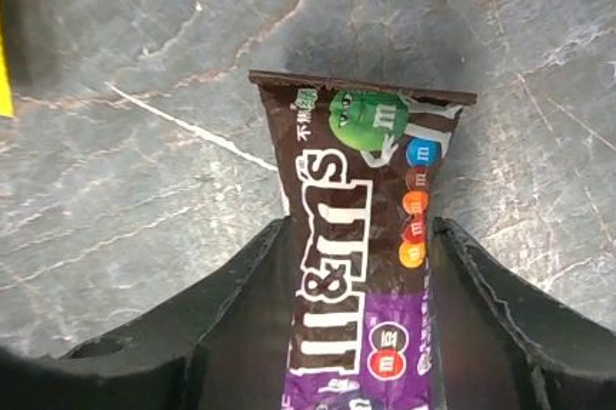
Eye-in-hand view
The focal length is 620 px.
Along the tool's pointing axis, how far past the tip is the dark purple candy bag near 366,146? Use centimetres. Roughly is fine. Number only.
3
